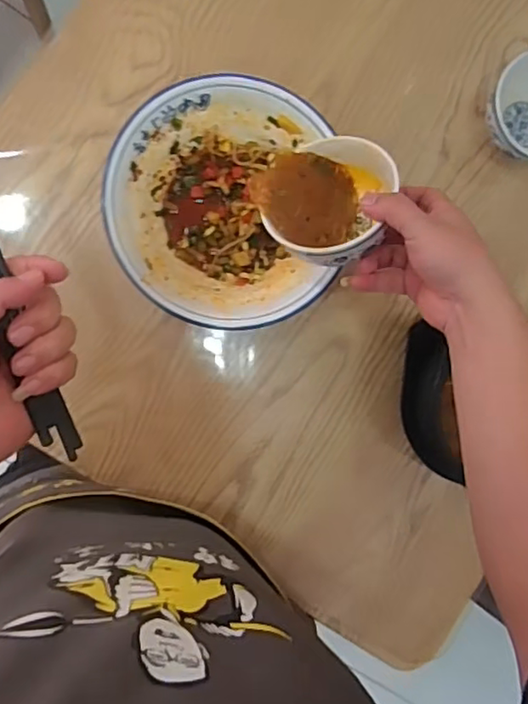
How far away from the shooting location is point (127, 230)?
0.547 m

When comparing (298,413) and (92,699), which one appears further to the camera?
(298,413)

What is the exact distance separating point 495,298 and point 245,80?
309 millimetres

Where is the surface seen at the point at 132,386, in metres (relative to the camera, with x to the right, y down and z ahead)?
(-0.134, 0.034, 0.617)

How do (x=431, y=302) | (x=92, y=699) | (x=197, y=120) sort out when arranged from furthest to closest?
1. (x=197, y=120)
2. (x=431, y=302)
3. (x=92, y=699)

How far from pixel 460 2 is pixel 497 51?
6.8 cm

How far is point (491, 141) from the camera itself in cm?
65.3

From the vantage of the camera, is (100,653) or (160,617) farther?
(160,617)

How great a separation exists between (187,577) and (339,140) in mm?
358

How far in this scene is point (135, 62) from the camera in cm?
59.7

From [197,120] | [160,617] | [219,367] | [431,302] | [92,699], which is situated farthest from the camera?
[219,367]

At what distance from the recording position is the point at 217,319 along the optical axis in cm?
54.7

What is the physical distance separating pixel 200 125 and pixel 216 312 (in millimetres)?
183

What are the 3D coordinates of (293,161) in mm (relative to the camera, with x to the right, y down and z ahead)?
(25, -161, 500)

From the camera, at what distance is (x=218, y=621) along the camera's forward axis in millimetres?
319

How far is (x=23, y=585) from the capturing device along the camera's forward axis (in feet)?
1.105

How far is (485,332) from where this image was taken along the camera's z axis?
1.330 feet

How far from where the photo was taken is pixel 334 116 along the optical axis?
0.623 m

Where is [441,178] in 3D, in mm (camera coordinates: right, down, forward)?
(196, -191, 653)

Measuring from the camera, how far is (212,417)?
2.067ft

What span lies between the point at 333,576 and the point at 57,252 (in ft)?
1.453

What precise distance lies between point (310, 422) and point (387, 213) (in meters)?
0.269

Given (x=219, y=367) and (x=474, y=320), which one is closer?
(x=474, y=320)
